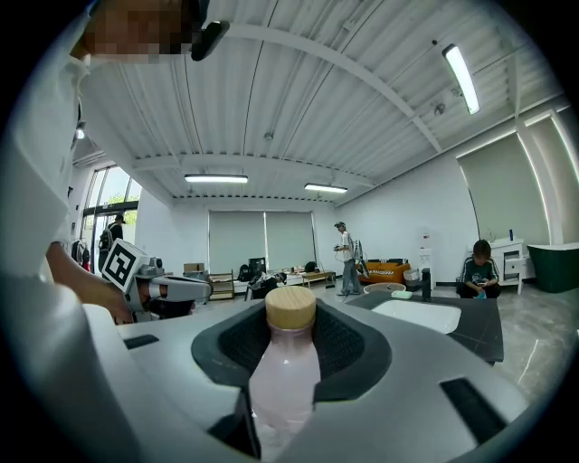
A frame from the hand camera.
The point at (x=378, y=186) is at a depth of 3.51 metres.
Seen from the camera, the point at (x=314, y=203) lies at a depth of 5.03 metres.
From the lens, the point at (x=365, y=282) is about 3.60 metres away.
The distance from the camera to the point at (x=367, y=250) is 4.05 metres.
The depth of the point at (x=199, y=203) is 3.71 metres.
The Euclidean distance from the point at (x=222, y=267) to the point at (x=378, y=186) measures 5.28 metres.
